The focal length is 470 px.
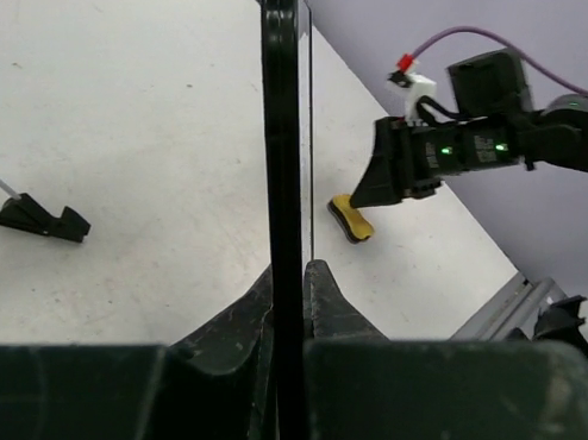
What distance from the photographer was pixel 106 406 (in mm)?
32

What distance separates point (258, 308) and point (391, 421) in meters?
0.072

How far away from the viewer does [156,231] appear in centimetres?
49.7

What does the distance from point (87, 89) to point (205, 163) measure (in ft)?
0.529

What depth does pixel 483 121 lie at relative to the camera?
1.584ft

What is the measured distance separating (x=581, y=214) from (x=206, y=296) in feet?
2.101

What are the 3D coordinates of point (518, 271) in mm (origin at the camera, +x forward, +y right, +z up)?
(806, 397, -92)

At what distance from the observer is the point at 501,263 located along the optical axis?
0.791 m

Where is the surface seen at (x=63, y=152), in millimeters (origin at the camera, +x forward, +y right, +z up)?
(497, -240, 70)

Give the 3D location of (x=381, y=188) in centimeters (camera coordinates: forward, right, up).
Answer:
(56.4, 10.7, 3.8)

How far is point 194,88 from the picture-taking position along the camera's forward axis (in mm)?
659

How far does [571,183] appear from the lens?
2.475 feet

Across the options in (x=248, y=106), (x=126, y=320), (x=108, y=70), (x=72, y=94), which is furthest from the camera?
(x=248, y=106)

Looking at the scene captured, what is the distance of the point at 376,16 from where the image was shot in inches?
36.02

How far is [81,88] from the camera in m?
0.560

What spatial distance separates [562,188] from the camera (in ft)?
2.514

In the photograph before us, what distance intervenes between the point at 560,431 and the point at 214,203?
540 millimetres

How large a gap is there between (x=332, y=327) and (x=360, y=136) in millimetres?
739

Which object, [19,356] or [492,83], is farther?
[492,83]

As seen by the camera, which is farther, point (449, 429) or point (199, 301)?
point (199, 301)

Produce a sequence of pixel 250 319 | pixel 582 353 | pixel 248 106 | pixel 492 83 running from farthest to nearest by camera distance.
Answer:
1. pixel 248 106
2. pixel 582 353
3. pixel 492 83
4. pixel 250 319

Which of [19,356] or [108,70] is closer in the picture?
[19,356]

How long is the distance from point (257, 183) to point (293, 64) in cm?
54.4
